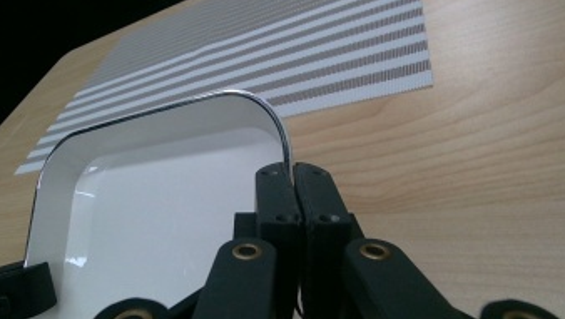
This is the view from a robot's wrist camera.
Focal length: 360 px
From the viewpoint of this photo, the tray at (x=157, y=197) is 17.7 cm away.
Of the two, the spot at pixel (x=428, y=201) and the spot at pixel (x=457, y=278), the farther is the spot at pixel (x=428, y=201).
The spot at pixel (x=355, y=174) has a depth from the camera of 20.4 cm.
